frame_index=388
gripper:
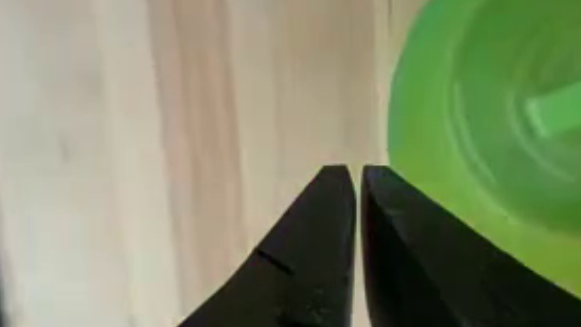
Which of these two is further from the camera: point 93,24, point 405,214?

Point 93,24.

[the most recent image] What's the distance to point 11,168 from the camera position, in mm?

Roughly 239 mm.

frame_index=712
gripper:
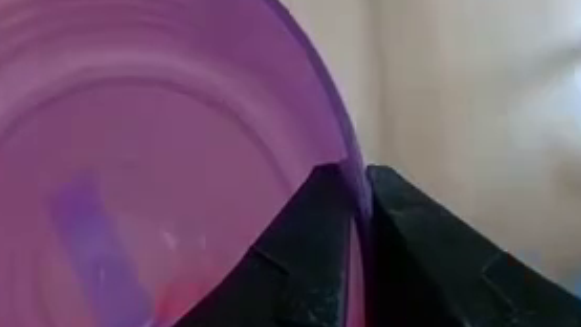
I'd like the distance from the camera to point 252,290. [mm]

Roughly 67 mm.

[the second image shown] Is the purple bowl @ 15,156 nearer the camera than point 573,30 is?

Yes.

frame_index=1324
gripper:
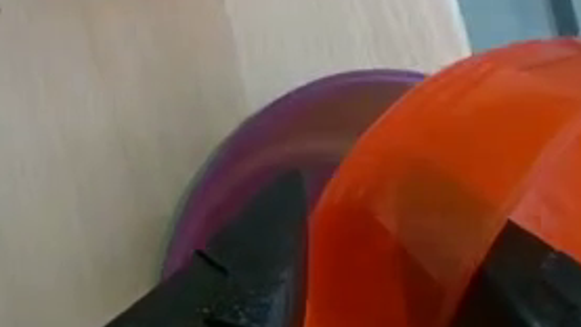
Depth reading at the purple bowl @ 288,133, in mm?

Roughly 159 mm.

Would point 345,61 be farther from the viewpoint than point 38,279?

Yes.

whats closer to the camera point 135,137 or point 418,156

Point 418,156.

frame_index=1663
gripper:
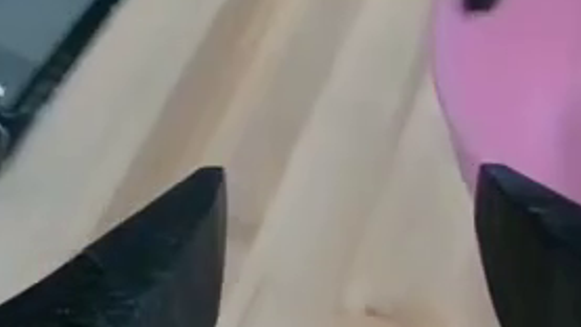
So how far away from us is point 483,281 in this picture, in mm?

Roughly 285 mm.

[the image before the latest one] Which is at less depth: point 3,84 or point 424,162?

Point 424,162.

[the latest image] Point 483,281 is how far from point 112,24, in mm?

Roughly 251 mm.

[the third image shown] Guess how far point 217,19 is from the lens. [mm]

Roughly 209 mm.

